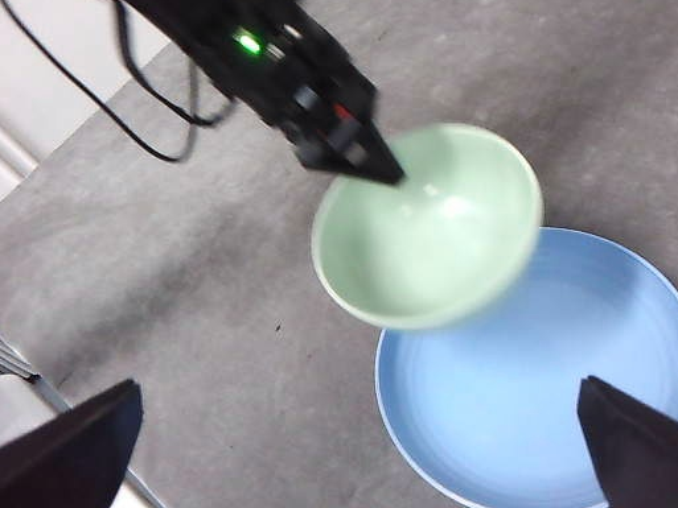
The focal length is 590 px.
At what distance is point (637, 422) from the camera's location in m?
0.097

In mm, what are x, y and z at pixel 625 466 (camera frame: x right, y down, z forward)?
(49, 37, 101)

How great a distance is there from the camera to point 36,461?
9.0cm

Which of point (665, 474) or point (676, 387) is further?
point (676, 387)

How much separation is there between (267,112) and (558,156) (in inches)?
10.50

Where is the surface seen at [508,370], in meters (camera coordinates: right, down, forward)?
(0.113, 0.078, 0.393)

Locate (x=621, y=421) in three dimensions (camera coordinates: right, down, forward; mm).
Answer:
(48, 29, 101)

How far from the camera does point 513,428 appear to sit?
0.372 m

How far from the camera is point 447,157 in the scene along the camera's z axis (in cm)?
38.1

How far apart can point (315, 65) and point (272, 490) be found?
0.919 feet

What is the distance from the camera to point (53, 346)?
1.884ft

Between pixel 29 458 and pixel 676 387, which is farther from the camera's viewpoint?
pixel 676 387

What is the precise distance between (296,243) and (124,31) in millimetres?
237

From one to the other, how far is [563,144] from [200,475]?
38.7 centimetres

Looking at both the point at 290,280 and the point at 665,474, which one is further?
the point at 290,280

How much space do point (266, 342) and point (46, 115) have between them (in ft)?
3.770

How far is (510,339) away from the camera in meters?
0.404

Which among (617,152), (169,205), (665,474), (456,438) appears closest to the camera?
(665,474)

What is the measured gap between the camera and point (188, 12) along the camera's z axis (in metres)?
0.307

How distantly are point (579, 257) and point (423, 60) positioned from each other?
307 millimetres

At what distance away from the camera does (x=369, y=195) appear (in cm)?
39.8

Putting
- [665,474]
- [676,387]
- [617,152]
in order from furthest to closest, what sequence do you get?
[617,152] > [676,387] > [665,474]

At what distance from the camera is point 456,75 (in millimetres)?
591
